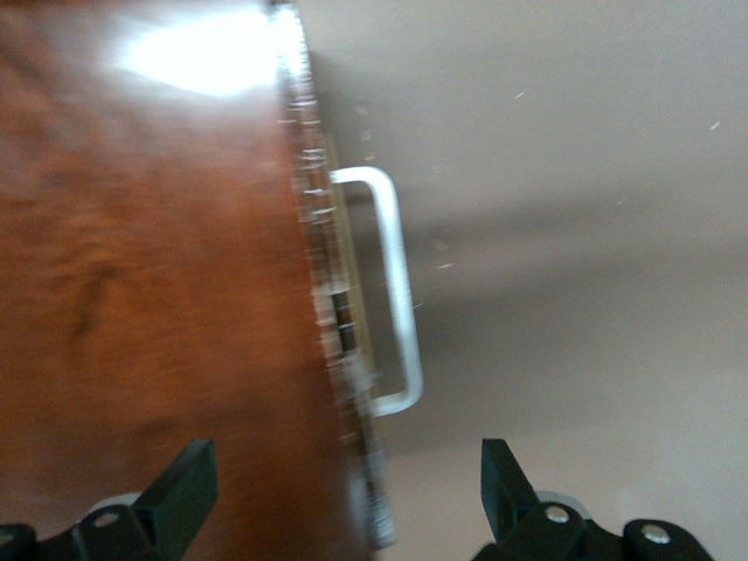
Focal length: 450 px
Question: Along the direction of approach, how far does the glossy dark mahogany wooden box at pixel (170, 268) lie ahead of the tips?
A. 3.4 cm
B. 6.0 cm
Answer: B.

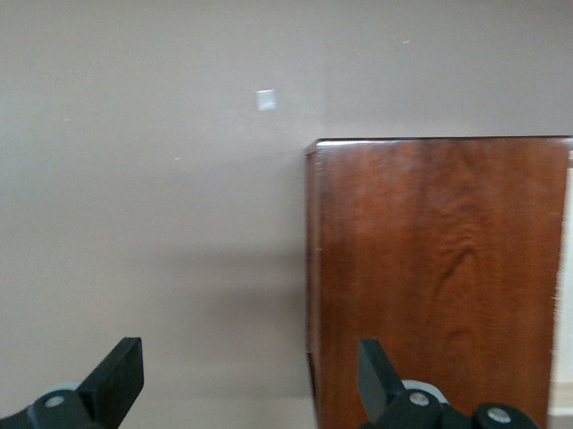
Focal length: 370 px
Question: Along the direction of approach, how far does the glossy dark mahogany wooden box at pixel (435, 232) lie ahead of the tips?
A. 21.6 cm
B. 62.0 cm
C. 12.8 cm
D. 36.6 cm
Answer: A.

